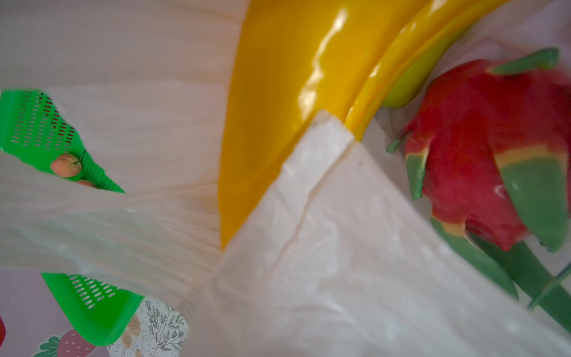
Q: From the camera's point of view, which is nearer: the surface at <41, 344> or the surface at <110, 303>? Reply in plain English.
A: Comparing how far the surface at <41, 344> and the surface at <110, 303> are from the camera, the nearer is the surface at <110, 303>.
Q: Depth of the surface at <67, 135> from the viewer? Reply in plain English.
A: The surface at <67, 135> sits 0.380 m from the camera.
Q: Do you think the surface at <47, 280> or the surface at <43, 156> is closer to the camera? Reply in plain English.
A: Comparing how far the surface at <47, 280> and the surface at <43, 156> are from the camera, the nearer is the surface at <47, 280>.
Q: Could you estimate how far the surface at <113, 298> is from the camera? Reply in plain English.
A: Along the camera's viewing axis, the surface at <113, 298> is 0.300 m out.
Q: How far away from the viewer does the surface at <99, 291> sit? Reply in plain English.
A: The distance from the camera to the surface at <99, 291> is 0.299 m.
